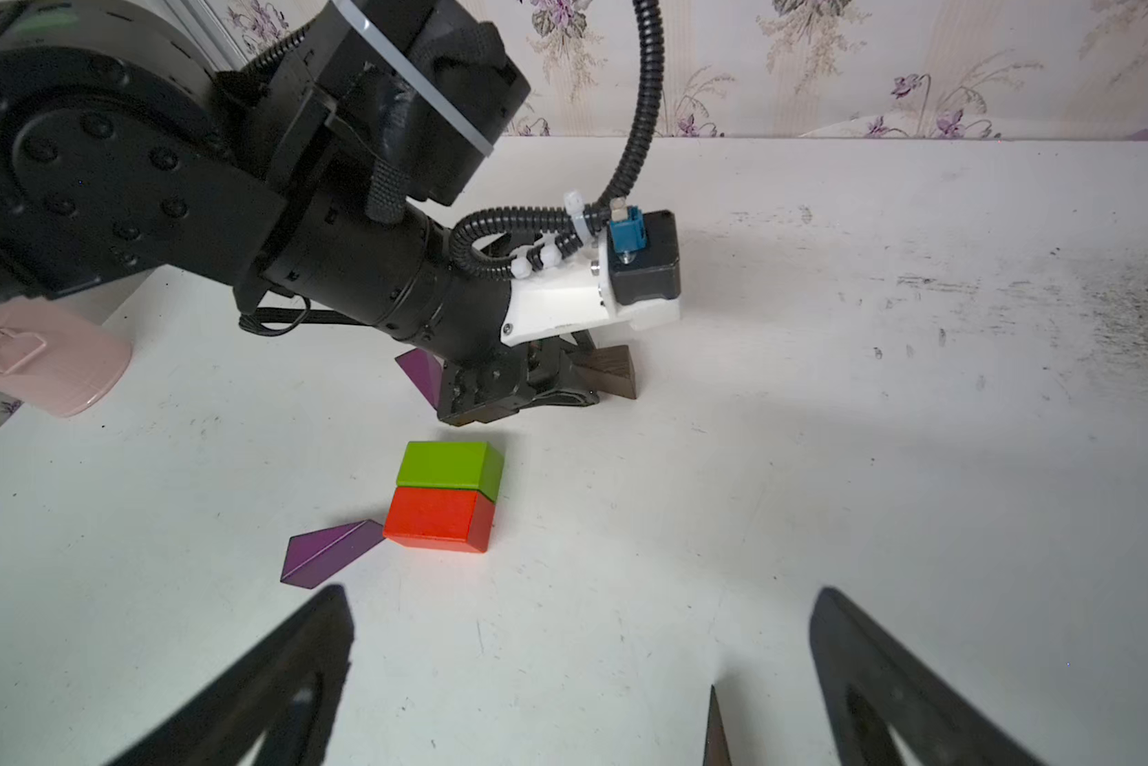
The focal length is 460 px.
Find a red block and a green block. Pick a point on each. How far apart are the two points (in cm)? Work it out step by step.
Red block: pixel (438, 517), depth ≈ 28.6 cm
Green block: pixel (461, 466), depth ≈ 30.1 cm
Gap in the image plane ≈ 2.8 cm
Depth gap = 30.1 - 28.6 = 1.5 cm
Total distance = √(gap in the image plane² + depth gap²) = √(2.8² + 1.5²) = 3.2 cm
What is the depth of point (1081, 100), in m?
0.369
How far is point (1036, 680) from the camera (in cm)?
20.6
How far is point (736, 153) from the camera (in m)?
0.450
